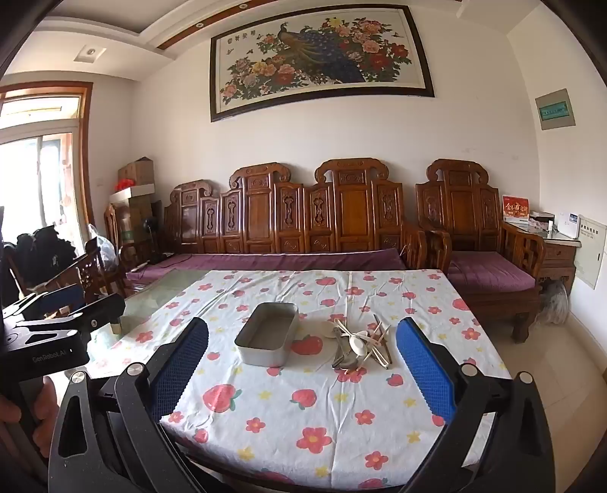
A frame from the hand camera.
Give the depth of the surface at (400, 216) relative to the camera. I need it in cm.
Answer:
Roughly 147.9 cm.
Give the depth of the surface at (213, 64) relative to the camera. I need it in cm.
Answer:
Roughly 147.5 cm.
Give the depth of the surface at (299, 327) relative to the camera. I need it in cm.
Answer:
Roughly 63.3 cm.
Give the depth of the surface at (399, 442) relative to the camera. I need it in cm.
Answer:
Roughly 26.6 cm.
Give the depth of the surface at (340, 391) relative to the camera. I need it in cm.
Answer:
Roughly 40.5 cm.
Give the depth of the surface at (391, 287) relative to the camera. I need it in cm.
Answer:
Roughly 80.1 cm.
